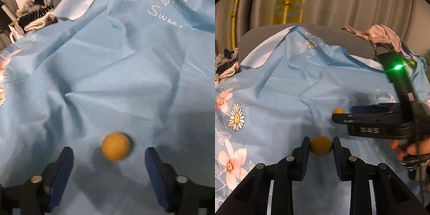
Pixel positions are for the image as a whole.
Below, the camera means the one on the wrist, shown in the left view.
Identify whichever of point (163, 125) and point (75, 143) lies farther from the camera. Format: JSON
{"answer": "point (75, 143)"}
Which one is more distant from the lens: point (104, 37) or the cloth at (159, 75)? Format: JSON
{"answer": "point (104, 37)"}
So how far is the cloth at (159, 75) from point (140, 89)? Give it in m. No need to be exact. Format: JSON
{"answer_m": 0.03}
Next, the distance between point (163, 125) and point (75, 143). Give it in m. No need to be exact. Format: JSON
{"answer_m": 0.09}
